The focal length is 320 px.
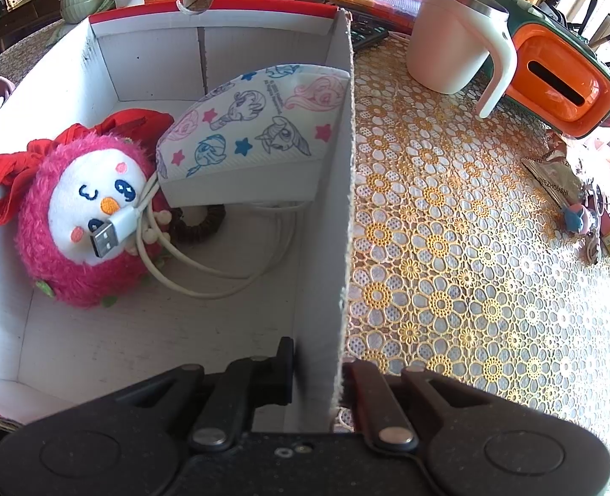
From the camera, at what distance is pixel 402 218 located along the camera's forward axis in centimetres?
22.3

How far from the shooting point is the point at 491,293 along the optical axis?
0.20 metres

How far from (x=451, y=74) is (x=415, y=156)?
0.12m

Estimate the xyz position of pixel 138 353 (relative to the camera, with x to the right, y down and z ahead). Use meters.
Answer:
(-0.095, 0.058, 0.152)

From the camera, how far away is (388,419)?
5.8cm

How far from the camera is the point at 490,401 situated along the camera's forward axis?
0.201ft

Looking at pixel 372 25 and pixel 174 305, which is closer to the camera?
pixel 174 305

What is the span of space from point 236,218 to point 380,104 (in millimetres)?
180

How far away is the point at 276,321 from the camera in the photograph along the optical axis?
16.8 centimetres

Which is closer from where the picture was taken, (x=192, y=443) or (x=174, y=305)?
(x=192, y=443)

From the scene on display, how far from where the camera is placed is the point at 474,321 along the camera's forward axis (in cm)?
19.1

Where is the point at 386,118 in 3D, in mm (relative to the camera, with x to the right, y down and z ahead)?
(74, -121, 268)

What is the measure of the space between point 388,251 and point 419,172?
8.0cm

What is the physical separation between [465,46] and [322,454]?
338 mm

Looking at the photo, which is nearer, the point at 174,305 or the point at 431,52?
the point at 174,305

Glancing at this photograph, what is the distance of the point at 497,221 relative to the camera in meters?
0.22

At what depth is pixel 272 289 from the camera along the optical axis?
0.601ft
